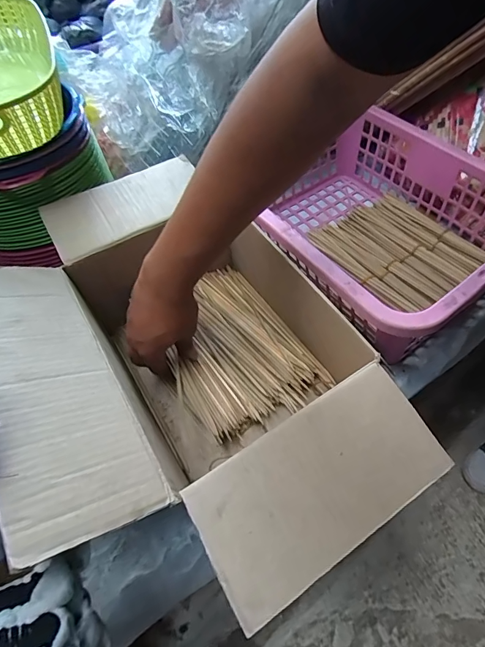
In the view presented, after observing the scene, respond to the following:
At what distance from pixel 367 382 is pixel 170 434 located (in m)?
0.26

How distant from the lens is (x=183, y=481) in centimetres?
46.8

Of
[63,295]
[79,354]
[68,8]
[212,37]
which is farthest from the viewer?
[68,8]

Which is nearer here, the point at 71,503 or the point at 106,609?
the point at 71,503

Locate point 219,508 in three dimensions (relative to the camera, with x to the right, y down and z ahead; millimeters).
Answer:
(-14, 139, 321)

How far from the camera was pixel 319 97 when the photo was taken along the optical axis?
267 millimetres

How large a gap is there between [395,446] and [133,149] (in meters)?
0.59

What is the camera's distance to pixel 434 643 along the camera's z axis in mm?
689

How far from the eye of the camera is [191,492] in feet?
1.08

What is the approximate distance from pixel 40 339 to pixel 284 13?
1.920ft

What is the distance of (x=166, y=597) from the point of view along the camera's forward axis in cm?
45.4

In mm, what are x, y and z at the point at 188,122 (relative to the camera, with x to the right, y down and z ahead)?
(-78, -308, 608)

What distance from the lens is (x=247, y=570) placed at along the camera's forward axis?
300 millimetres

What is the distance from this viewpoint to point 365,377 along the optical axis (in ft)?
1.19

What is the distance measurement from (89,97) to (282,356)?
0.49 metres

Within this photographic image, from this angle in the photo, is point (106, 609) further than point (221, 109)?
No

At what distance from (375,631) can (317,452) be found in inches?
23.63

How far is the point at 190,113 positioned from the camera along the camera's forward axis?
0.62 meters

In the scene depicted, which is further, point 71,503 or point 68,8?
point 68,8

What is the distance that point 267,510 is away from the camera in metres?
0.32

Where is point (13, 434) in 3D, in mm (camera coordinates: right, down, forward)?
(-162, 78, 321)

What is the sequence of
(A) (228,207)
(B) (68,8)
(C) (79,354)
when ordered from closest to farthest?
(A) (228,207) → (C) (79,354) → (B) (68,8)

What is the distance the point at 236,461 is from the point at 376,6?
32.3cm
